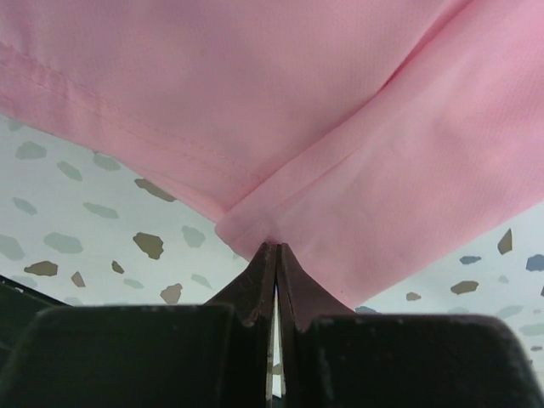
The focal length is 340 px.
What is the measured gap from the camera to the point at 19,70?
111 mm

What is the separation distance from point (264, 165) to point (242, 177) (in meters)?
0.011

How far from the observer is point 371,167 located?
0.140 m

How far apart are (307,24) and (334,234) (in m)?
0.089

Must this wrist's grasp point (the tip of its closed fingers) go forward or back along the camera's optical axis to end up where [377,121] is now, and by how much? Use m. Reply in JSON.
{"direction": "back", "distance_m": 0.024}

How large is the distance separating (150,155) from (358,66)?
86mm

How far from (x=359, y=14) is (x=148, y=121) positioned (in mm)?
85

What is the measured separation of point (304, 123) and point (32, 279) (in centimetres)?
18.5

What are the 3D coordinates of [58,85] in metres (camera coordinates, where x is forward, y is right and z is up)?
(0.115, -0.077, 0.043)

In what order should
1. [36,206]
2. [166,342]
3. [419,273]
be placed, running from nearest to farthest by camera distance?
[166,342]
[36,206]
[419,273]

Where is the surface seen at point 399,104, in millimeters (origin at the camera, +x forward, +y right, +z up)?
(123, 45, 39)

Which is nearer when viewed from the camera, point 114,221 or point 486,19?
point 486,19

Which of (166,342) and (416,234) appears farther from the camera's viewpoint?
(416,234)

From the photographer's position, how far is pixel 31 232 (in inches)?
6.90

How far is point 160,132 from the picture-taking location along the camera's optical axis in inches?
5.11

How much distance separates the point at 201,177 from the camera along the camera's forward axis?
5.61 inches

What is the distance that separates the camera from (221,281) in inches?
7.81

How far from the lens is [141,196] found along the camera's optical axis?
0.532 ft

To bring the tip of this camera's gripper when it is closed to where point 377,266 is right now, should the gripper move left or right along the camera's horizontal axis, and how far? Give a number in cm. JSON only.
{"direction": "right", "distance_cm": 5.0}

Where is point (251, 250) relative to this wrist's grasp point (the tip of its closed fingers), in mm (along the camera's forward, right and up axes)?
(3, -11, -1)

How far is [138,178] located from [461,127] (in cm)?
14.2

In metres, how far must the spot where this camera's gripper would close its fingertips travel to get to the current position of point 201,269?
0.063

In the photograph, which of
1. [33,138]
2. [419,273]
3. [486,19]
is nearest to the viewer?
[486,19]

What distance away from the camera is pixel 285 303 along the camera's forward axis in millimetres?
83

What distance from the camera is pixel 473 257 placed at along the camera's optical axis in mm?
188

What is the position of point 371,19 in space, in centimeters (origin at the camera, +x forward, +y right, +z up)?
(11.4, 3.2, 6.5)

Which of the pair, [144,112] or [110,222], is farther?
[110,222]
